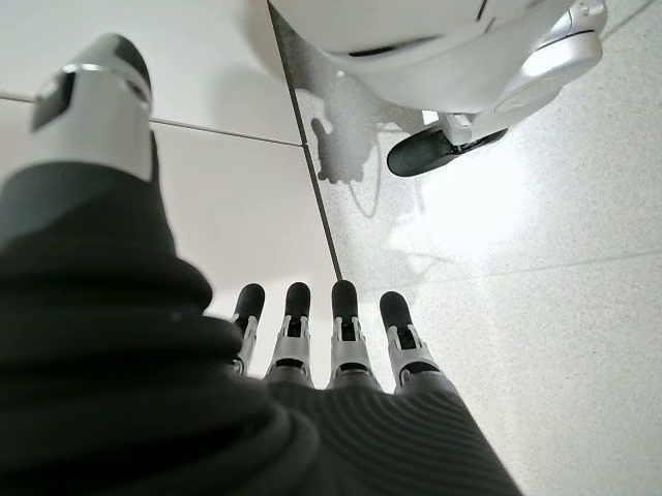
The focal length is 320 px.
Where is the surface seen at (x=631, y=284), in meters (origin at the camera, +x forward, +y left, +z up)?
(0.541, -0.517, -0.089)

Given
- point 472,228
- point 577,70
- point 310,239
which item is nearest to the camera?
point 577,70

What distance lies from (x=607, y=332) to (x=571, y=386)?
11.7 cm

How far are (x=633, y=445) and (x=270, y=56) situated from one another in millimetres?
904

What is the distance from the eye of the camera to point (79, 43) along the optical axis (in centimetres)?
20.2

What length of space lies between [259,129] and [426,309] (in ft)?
1.511

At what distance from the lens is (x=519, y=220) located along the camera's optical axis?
561mm

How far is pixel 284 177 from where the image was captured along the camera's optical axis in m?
0.449

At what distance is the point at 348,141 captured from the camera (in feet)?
1.995

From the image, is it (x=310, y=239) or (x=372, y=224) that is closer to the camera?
(x=310, y=239)

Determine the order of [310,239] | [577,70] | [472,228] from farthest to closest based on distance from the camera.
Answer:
[472,228] > [310,239] > [577,70]

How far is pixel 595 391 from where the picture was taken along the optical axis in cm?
58.9

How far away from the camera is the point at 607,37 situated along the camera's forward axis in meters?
0.484

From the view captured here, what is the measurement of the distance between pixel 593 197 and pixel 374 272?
36.2 cm

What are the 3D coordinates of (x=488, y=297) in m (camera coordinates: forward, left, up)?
(0.598, -0.323, -0.122)

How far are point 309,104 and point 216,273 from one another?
440mm

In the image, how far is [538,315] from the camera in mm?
585

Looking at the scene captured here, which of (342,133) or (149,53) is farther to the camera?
(342,133)

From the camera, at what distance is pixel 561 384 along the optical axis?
60.0 centimetres

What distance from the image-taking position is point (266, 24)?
1.617 feet

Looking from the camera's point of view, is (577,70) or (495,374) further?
(495,374)

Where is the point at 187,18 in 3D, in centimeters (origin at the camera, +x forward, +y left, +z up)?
(31.3, 11.3, 19.7)

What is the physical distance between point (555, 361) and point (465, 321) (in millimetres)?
157
